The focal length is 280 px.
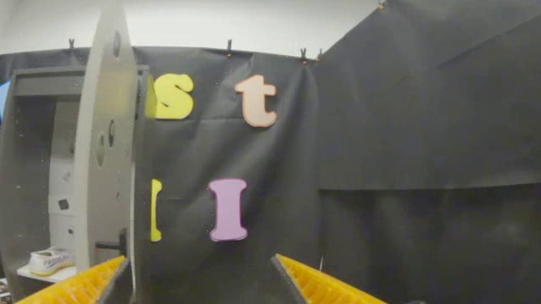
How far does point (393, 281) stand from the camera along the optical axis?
2.632 feet

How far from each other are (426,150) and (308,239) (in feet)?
2.427

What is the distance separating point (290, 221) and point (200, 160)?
516 millimetres

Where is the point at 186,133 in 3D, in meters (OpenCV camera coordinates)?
(-0.361, -0.095, 1.161)

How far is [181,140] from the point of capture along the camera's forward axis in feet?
3.772

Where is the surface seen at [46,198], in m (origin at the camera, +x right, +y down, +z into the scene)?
(-0.710, 0.174, 0.670)

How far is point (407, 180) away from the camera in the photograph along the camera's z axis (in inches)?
31.84

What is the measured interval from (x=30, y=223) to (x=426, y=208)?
119.9cm

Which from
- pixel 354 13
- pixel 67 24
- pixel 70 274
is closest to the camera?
pixel 70 274

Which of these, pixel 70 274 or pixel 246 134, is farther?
pixel 246 134

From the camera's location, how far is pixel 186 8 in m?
1.626

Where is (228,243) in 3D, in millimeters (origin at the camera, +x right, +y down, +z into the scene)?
(-168, 460, 1148)

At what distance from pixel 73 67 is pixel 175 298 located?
3.699ft

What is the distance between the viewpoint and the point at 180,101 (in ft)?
3.820

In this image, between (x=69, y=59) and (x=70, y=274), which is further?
(x=69, y=59)

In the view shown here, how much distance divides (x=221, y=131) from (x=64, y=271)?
89.1 cm

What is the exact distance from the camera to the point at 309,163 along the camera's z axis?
4.265 feet

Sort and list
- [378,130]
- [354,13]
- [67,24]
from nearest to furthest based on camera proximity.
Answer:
1. [378,130]
2. [67,24]
3. [354,13]

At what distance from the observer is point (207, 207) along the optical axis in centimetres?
114.2

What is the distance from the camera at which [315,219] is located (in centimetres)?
126.0

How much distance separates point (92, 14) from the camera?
148.9 cm

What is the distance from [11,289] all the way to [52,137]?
592mm
